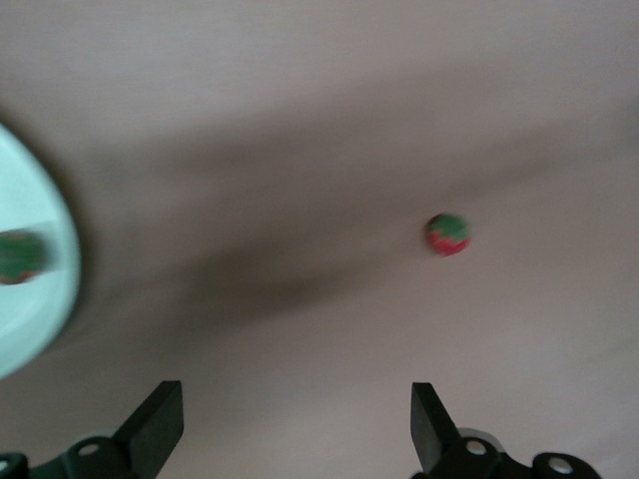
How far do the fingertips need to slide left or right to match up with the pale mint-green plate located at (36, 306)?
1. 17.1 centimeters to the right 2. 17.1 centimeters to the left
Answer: 2
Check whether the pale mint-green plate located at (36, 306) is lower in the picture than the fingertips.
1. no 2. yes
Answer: 1
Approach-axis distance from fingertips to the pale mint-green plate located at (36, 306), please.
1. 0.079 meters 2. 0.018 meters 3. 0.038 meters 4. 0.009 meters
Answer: 1
